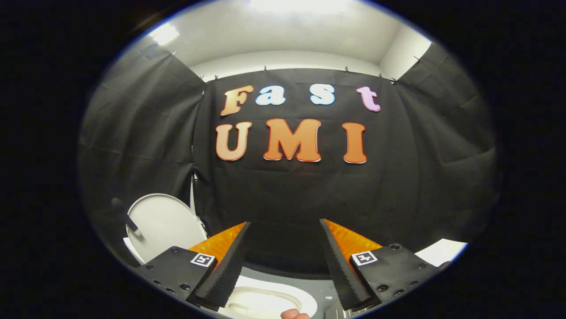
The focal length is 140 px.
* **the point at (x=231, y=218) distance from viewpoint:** 42.0 inches
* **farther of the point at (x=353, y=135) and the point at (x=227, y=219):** The point at (x=227, y=219)
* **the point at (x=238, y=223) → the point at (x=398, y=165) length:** 53.5 inches
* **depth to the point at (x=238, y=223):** 41.4 inches
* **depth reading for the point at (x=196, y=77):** 42.6 inches
